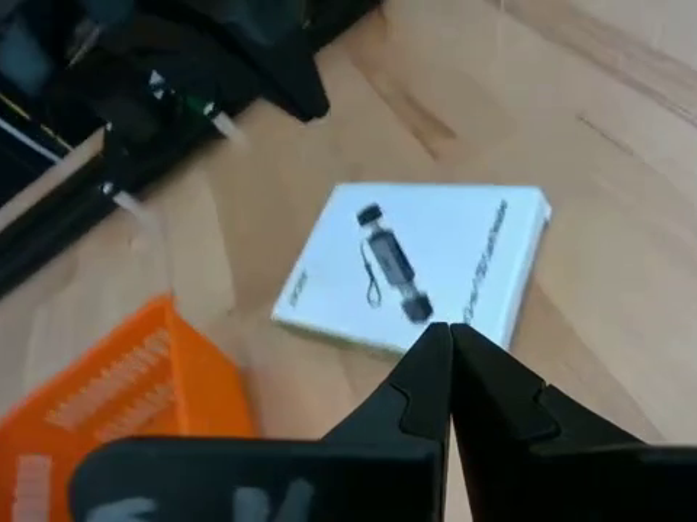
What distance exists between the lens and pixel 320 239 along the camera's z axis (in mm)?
248

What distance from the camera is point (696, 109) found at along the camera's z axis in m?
0.191

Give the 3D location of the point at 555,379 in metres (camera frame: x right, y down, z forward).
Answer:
(0.077, 0.044, 0.166)

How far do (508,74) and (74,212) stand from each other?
37.3 centimetres

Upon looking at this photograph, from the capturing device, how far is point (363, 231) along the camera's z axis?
0.234 meters

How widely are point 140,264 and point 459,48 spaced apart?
0.887 feet

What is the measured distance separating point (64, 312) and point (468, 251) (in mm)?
327

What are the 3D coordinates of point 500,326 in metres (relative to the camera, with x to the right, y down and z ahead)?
(0.058, 0.025, 0.174)

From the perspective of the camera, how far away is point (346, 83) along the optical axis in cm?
34.2

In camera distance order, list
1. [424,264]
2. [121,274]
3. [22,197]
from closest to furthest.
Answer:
[424,264], [121,274], [22,197]

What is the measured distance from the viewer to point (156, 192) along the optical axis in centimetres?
40.8

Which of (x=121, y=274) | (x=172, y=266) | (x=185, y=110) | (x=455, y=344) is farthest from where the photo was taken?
(x=185, y=110)

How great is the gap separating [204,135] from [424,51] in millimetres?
192

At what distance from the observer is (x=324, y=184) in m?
0.296

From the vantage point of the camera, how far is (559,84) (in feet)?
0.781

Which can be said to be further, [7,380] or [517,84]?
[7,380]

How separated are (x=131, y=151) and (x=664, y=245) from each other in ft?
1.296

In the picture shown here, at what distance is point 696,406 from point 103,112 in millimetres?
414

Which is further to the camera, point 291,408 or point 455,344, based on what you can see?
point 291,408

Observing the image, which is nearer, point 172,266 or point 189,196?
point 172,266

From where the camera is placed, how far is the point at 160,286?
13.04 inches

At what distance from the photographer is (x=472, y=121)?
10.13 inches

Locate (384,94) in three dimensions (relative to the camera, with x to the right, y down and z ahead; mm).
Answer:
(24, -110, 312)
